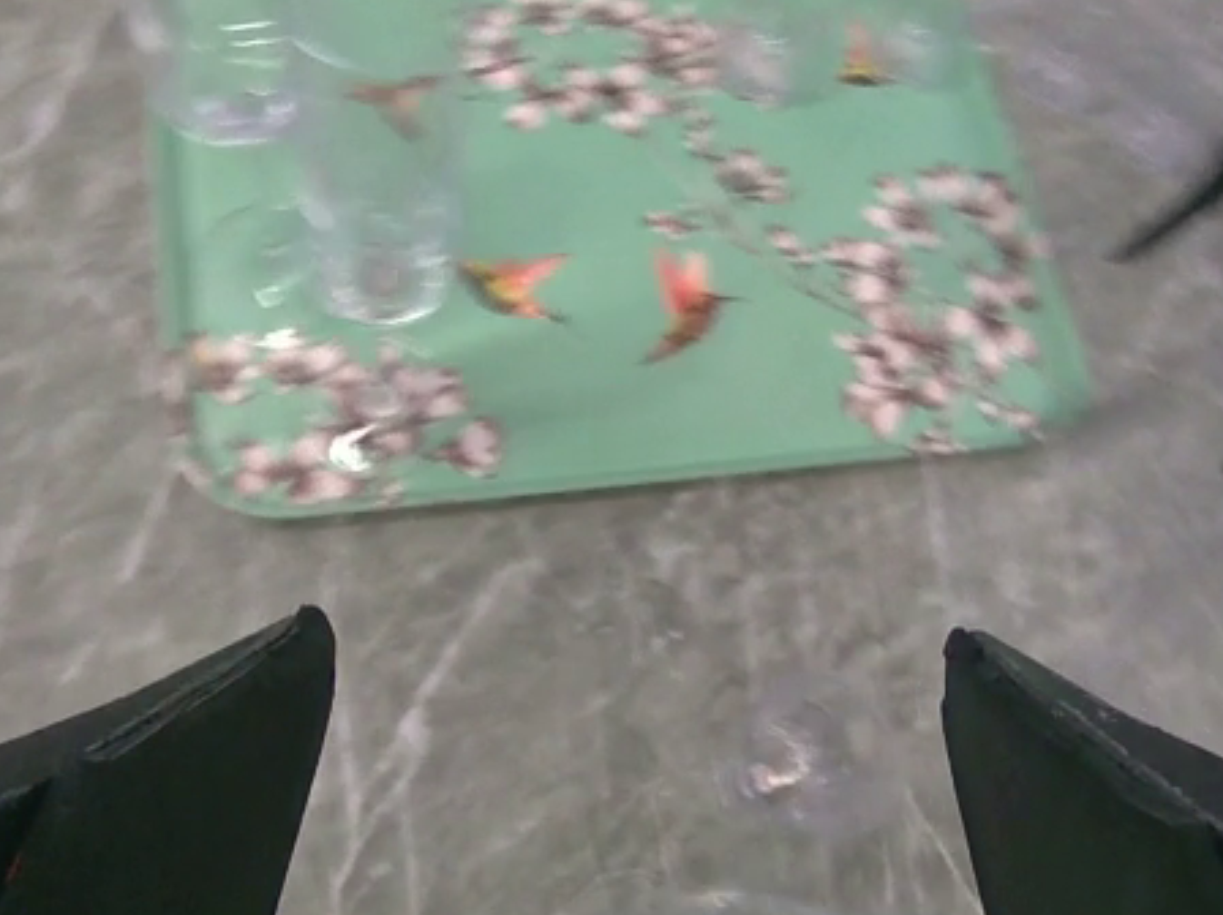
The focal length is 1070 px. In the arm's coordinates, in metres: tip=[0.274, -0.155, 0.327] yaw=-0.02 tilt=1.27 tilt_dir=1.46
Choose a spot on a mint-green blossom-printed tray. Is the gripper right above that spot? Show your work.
Mint-green blossom-printed tray: pixel (894, 325)
Going straight down, the gripper lands at: (458, 836)
Error right in the picture ≈ 0.204 m
Error up in the picture ≈ 0.264 m
Picture right, in the arm's axes = (cos(yaw), sin(yaw)) = (cos(-0.02), sin(-0.02)) = (1.000, -0.020)
Picture up, in the arm's axes = (-sin(yaw), cos(yaw)) = (0.020, 1.000)
Move = error right × picture right + error up × picture up = 0.204 × (1.000, -0.020) + 0.264 × (0.020, 1.000) = (0.209, 0.260) m
Target = tip + move = (0.274, -0.155) + (0.209, 0.260) = (0.483, 0.105) m
Distance to move = √(0.209² + 0.260²) = 0.334 m
Lined up (within 0.02 m)? 0.334 ≥ 0.02, so no
